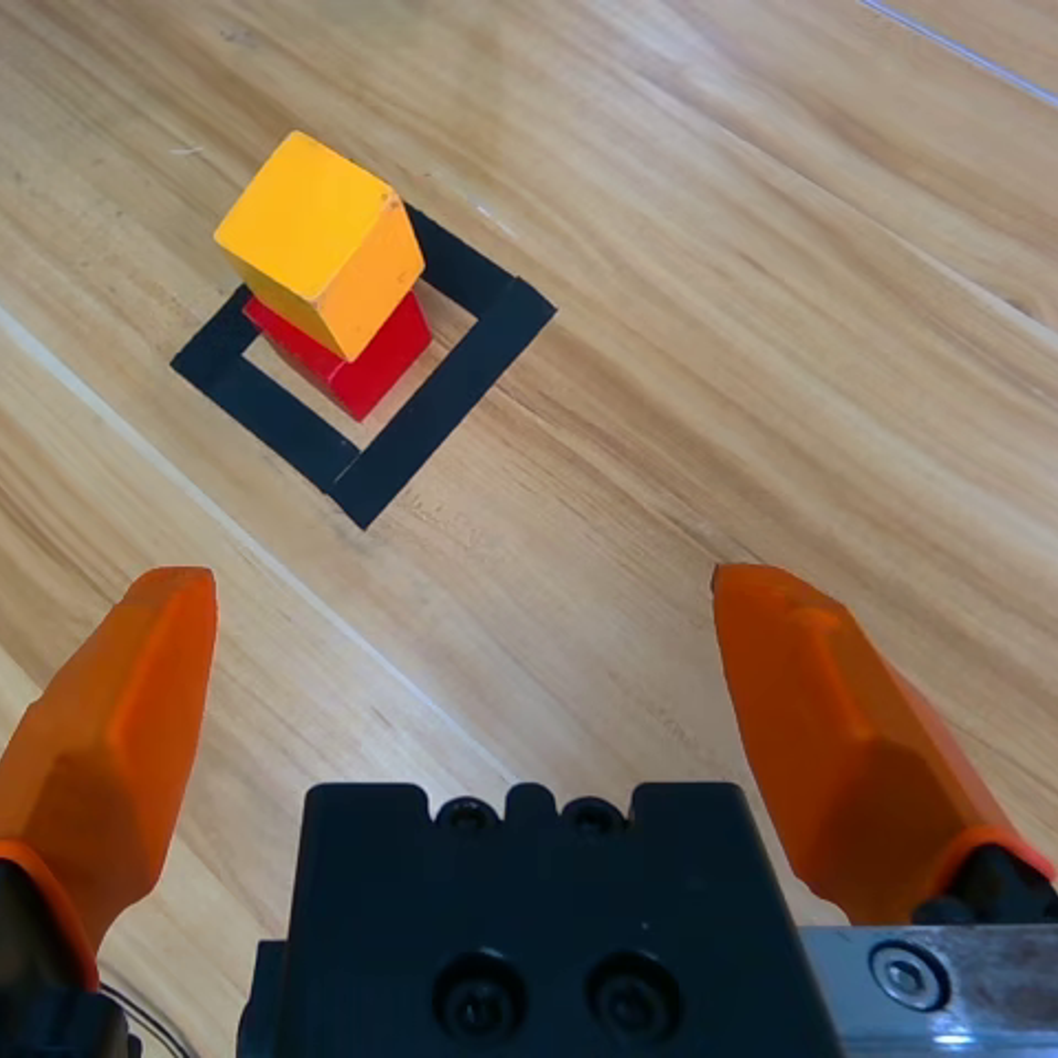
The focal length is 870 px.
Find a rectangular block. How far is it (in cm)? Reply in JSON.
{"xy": [360, 384], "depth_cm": 28.8}
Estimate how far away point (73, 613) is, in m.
0.31
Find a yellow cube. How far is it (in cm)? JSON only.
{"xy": [316, 236], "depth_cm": 23.1}
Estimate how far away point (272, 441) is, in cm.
31.1
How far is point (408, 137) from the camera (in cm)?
32.5
